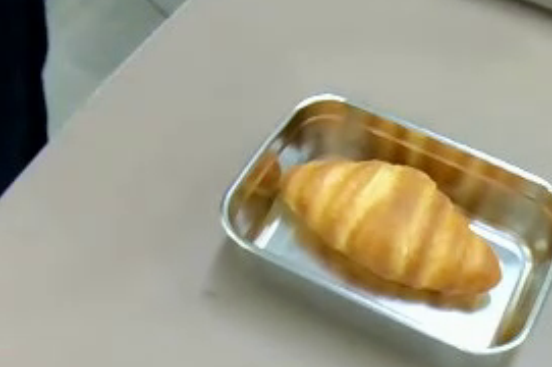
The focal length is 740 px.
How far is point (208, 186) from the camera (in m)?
0.477
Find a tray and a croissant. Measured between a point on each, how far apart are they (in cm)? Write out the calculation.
Tray: at (516, 208), depth ≈ 45.2 cm
Croissant: at (379, 213), depth ≈ 42.8 cm
Difference in the image plane ≈ 8.5 cm
Depth difference = 45.2 − 42.8 = 2.4 cm
Distance = √(difference in the image plane² + depth difference²) = √(8.5² + 2.4²) = 8.8 cm
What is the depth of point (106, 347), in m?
0.414
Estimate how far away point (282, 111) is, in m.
0.516
